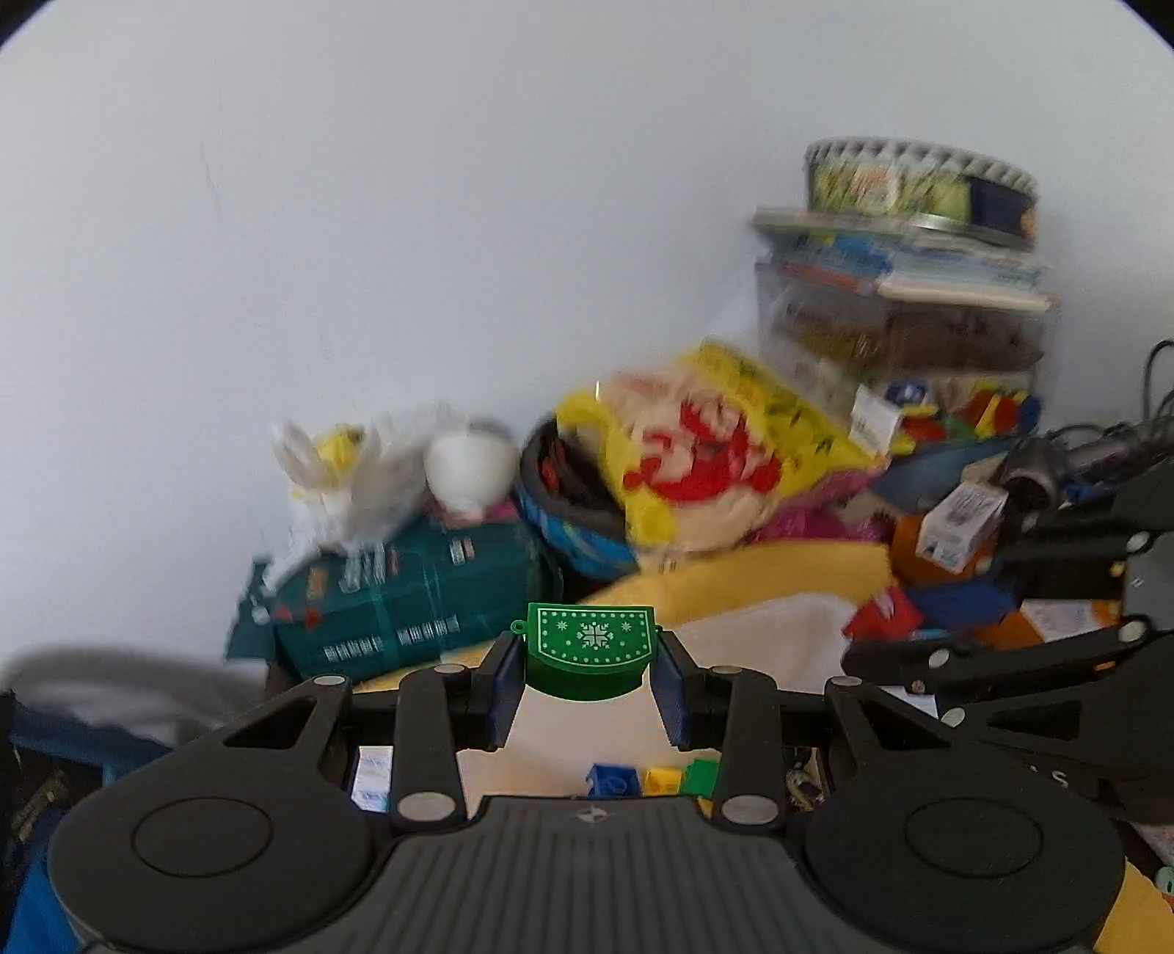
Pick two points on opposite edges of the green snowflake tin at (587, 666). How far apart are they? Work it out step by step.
Physical span: about 2.6 cm
Edge pixels: (586, 702), (590, 607)
Span in the image = sqrt((590 - 586)^2 + (702 - 607)^2) = 95 px
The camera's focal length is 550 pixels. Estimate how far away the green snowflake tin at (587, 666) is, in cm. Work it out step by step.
Depth = focal length * physical span / span in the image = 550 * 2.6 / 95 = 15.1 cm
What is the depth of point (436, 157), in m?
0.451
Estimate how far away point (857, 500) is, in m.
0.615
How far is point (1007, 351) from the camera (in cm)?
46.3
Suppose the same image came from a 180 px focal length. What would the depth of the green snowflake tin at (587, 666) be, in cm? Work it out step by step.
Depth = focal length * physical span / span in the image = 180 * 2.6 / 95 = 4.9 cm
